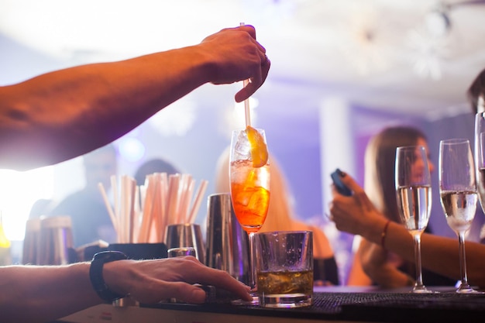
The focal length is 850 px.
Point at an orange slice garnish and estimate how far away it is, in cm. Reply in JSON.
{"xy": [257, 147], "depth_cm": 109.6}
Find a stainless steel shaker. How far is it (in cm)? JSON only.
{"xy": [226, 238], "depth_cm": 116.5}
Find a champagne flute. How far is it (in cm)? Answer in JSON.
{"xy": [248, 191], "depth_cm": 109.5}
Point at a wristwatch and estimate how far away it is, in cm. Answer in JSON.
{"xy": [99, 273], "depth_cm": 100.7}
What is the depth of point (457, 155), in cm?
111.6
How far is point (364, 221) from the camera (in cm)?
144.3
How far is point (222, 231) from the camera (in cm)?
117.1
